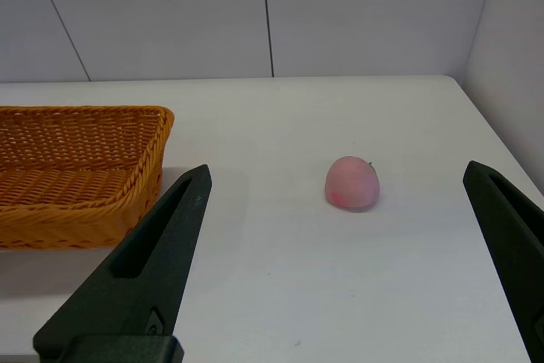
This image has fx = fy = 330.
Question: More than 10 cm wide: is that true of the peach? Yes or no?
Answer: no

Question: closer to camera: the basket or the peach?
Answer: the peach

Question: need distance the bench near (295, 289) to the basket near (64, 170)
Answer: 39.0 cm

